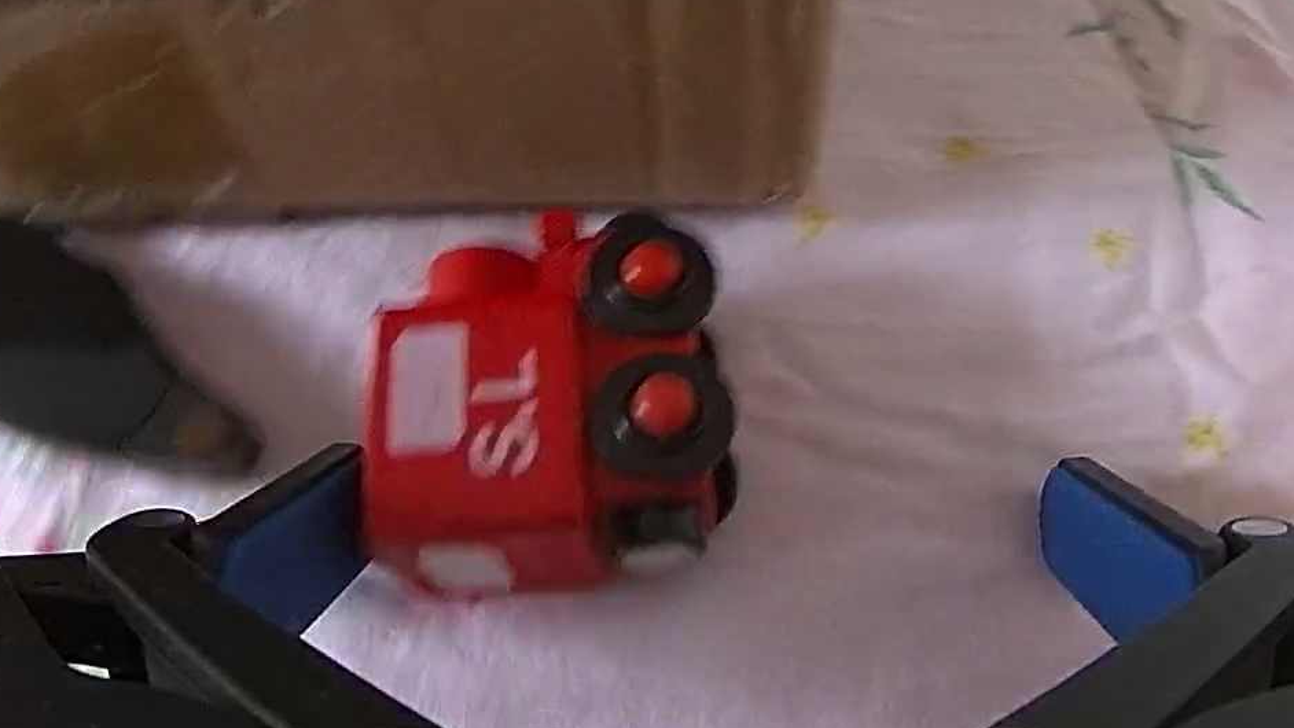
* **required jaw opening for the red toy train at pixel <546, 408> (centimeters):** 5
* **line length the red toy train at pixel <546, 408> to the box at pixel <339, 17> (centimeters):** 6
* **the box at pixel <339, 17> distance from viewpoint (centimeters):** 14
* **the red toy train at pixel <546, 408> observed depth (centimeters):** 13
